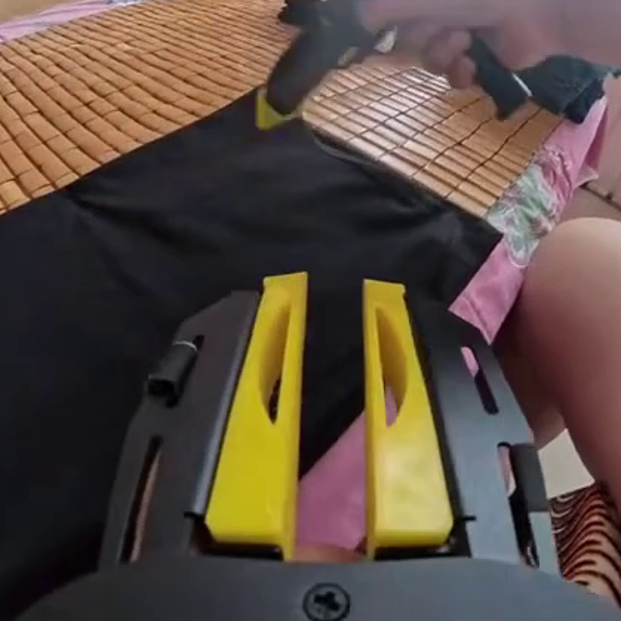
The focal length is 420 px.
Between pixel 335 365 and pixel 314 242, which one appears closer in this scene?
pixel 335 365

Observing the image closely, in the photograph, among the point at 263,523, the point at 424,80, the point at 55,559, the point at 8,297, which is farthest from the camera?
the point at 424,80

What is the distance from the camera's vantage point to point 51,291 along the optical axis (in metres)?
0.277

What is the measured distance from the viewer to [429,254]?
34.1cm

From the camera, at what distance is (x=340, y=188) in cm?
38.1

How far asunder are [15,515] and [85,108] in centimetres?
48.1

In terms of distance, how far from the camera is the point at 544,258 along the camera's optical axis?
386 millimetres

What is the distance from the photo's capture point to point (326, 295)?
0.304 m

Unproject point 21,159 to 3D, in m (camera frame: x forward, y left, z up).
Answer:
(0.388, 0.331, 0.162)

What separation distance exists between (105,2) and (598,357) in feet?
3.914

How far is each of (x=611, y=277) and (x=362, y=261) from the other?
218 millimetres

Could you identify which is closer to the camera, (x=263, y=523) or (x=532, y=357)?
(x=263, y=523)

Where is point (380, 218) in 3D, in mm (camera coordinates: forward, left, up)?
(361, -62, 82)

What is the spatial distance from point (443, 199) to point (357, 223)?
10.4 centimetres

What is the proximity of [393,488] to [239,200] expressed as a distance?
323mm

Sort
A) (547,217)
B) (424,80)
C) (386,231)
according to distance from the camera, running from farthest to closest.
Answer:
1. (424,80)
2. (547,217)
3. (386,231)

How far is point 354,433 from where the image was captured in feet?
0.837

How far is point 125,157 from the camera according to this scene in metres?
0.382

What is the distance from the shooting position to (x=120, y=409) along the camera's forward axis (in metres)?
0.235

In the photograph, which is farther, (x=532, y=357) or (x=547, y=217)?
(x=547, y=217)

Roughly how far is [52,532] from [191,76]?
1.875ft

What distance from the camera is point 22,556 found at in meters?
0.174

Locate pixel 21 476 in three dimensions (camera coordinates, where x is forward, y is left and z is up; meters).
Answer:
(0.199, 0.167, -0.098)
